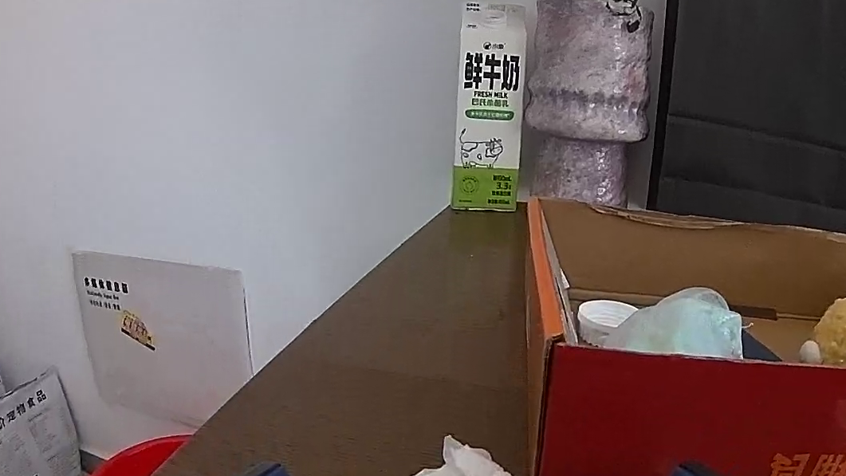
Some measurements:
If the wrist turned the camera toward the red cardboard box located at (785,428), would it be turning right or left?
right

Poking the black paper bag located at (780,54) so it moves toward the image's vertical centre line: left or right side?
right

